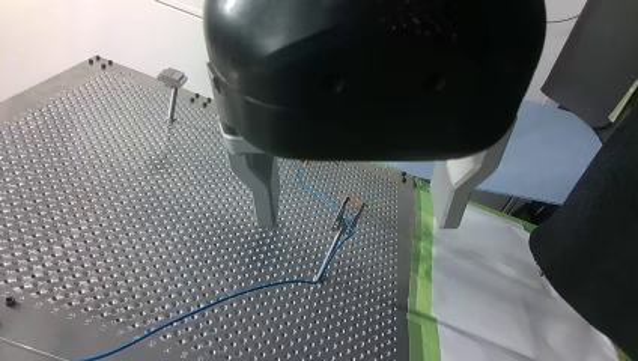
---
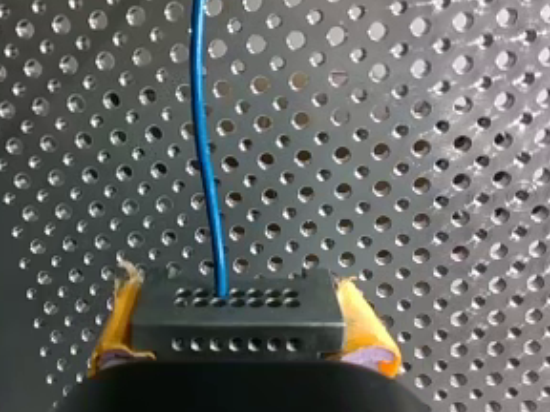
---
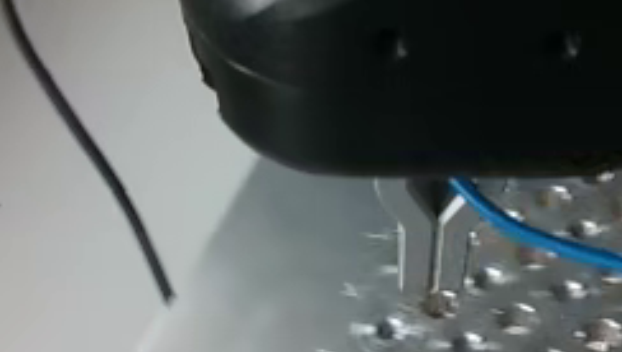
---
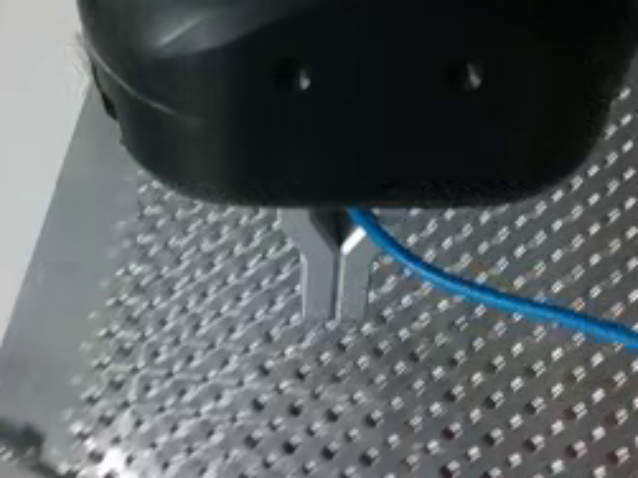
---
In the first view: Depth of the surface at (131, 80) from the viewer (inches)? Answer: 40.9 in
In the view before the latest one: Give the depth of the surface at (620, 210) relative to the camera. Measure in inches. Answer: 7.8 in
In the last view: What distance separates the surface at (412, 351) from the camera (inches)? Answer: 16.4 in
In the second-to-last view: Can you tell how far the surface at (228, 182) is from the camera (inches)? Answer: 9.8 in
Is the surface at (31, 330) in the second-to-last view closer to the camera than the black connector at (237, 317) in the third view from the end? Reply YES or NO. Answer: NO
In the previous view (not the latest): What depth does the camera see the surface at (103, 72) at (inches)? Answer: 12.0 in
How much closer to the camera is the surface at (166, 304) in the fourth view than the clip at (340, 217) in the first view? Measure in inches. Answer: 16.8 in
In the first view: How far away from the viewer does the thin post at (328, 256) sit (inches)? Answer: 29.7 in
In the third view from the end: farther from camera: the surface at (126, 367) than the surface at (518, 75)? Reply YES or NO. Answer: NO
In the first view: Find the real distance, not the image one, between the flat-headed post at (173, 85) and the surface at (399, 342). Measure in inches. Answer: 24.3 in
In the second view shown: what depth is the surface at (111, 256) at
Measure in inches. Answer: 13.1 in
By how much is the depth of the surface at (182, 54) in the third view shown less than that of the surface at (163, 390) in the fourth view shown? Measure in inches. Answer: 4.4 in
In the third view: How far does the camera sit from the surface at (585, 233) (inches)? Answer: 7.7 in
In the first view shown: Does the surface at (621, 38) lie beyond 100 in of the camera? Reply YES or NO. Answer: NO
